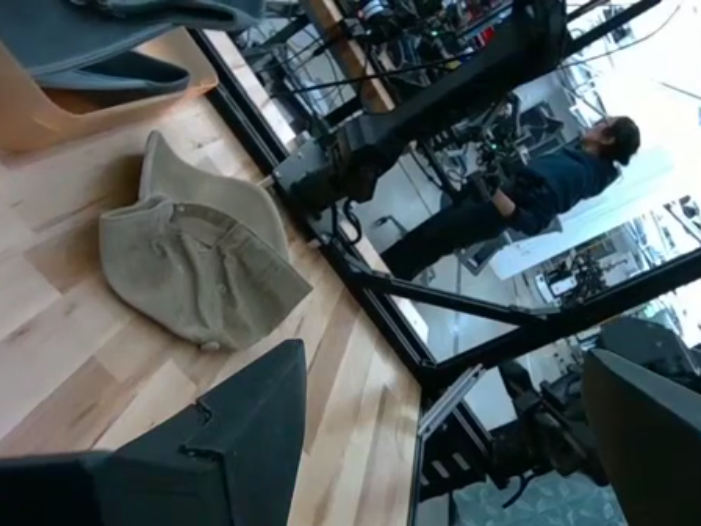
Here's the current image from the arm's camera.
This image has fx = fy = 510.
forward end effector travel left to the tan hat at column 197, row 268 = 34.7 centimeters
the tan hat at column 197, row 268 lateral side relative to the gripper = Left
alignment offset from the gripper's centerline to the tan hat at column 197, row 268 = 22.2 centimeters to the left, then 8.8 centimeters down
